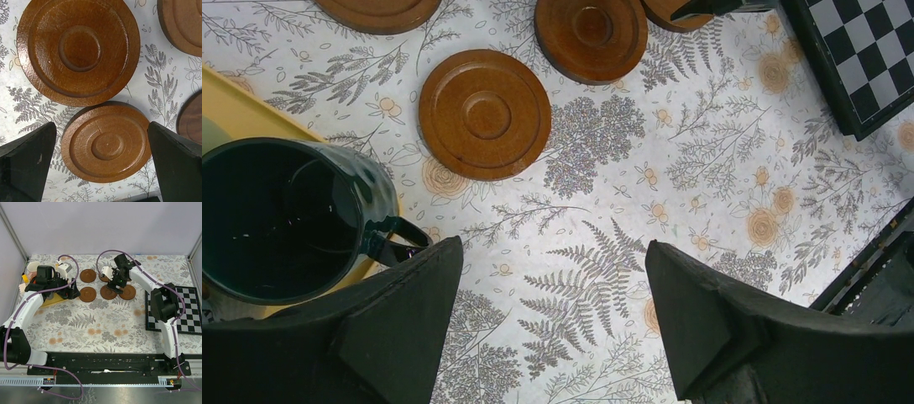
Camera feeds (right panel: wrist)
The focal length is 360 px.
(1) Compute the depth of the yellow tray at 236,105 in camera coordinates. Round it.
Solution: ~26 cm
(2) Compute the depth of the dark green cup at 278,218 in camera coordinates. Round it.
Solution: ~24 cm
(3) is the yellow tray at 236,105 more right than the gripper fingers
Solution: No
(4) Tell me the sideways offset of the dark green cup at 278,218 relative to the end effector. Round it.
Solution: 19 cm left
